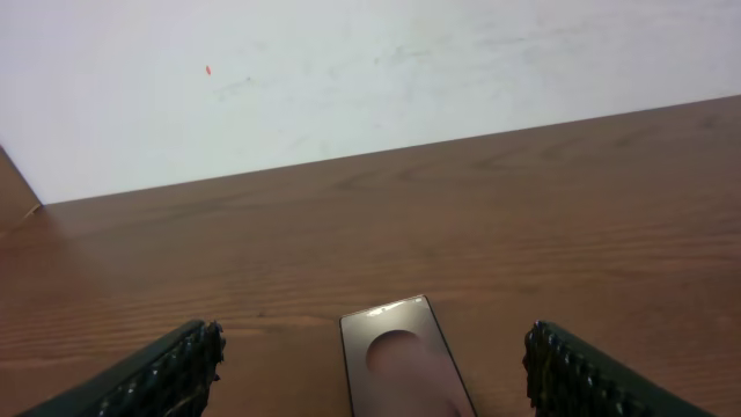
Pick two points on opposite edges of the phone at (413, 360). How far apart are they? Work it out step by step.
True span ≈ 7.4 cm
Opposite edges: (347, 370), (451, 355)
Apparent span = sqrt((451 - 347)^2 + (370 - 355)^2) = 105 px
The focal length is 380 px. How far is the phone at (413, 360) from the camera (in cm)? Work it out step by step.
Distance from the camera = focal length * true span / apparent span = 380 * 7.4 / 105 = 26.8 cm
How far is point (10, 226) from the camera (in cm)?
57.3
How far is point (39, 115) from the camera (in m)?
0.557
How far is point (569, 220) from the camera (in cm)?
39.0
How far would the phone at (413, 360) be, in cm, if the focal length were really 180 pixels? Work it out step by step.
Distance from the camera = focal length * true span / apparent span = 180 * 7.4 / 105 = 12.7 cm
